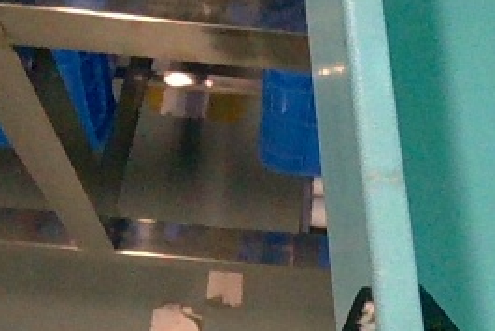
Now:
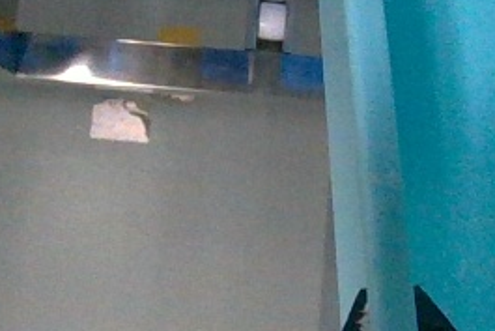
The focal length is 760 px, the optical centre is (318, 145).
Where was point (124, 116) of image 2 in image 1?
[180, 319]
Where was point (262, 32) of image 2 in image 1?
[313, 221]
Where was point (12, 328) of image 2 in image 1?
out of view
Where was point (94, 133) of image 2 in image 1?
out of view
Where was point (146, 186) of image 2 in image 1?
out of view
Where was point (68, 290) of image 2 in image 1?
out of view
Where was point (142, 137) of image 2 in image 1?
out of view
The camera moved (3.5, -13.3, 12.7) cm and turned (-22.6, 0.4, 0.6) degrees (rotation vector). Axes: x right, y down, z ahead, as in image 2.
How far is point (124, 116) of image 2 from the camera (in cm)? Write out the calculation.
In image 1: (180, 319)
Lens distortion: small
Without the rotation = (180, 319) rotated by (22.6, -0.4, -0.6) degrees = (176, 17)
Parallax in y = 17 − 116 = -99 px
Pixels from centre = 17 − 145 = -128 px
Depth = (focal length × move down − pixels from centre × move ahead) / parallax = (760 × (-13.3) − (-128) × 12.7) / (-99) = (-10108 − (-1625.6)) / (-99) = -8482.4 / (-99) = 85.7 cm
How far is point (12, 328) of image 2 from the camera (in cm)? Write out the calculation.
In image 1: out of view, so can't triangulate
Depth ≈ 82.8 cm
